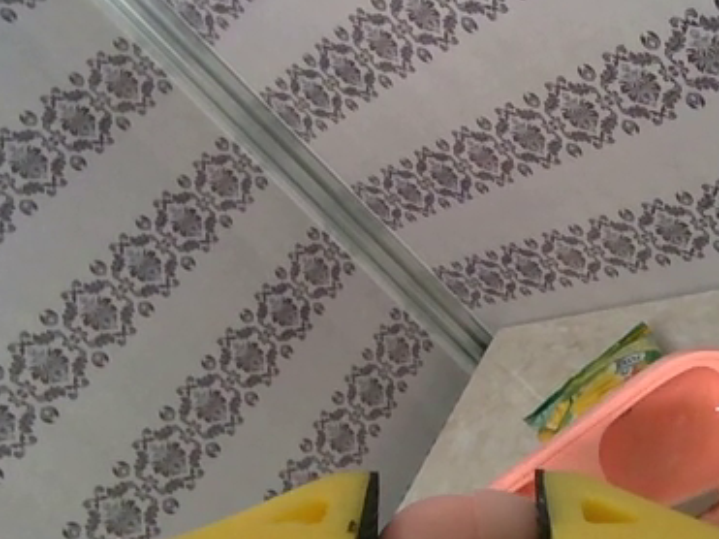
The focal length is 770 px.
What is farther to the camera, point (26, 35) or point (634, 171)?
point (26, 35)

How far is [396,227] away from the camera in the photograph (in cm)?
85.0

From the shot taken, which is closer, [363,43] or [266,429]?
[363,43]

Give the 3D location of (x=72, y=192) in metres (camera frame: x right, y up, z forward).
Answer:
(-0.259, 0.071, 0.727)

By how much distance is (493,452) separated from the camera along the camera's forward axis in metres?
0.718

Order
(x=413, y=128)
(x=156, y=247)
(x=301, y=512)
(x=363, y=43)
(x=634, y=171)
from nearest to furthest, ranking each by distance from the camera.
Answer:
1. (x=301, y=512)
2. (x=634, y=171)
3. (x=363, y=43)
4. (x=413, y=128)
5. (x=156, y=247)

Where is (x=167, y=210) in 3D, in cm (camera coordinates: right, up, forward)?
(-18.5, 5.9, 76.9)

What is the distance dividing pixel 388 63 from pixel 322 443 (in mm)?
395

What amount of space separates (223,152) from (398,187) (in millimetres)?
185

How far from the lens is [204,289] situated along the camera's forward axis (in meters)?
0.776

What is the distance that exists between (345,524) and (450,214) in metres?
0.709

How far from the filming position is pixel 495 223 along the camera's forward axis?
74.5 cm

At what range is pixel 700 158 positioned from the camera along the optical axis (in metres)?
0.544

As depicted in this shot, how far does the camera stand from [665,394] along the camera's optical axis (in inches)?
4.49

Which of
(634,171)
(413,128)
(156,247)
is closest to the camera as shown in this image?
(634,171)

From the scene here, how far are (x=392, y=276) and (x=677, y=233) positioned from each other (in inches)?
13.48

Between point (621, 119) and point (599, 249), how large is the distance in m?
0.158

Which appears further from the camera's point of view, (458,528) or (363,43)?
(363,43)

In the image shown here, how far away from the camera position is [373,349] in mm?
860

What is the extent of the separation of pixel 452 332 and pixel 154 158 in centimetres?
38.1

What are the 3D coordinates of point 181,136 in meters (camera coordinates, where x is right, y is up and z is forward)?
(-0.177, 0.134, 0.787)

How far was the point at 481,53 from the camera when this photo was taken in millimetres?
593

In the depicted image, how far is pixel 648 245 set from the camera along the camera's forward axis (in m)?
0.645
